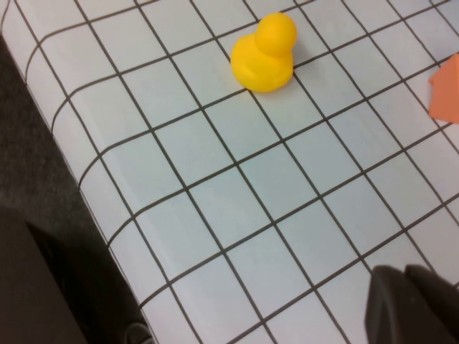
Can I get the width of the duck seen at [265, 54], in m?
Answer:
About 0.045 m across.
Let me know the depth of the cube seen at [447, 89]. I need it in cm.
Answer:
30.8 cm.
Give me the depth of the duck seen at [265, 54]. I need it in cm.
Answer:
Around 30.5 cm.
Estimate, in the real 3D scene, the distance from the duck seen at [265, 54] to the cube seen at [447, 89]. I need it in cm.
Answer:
That's roughly 13.1 cm.
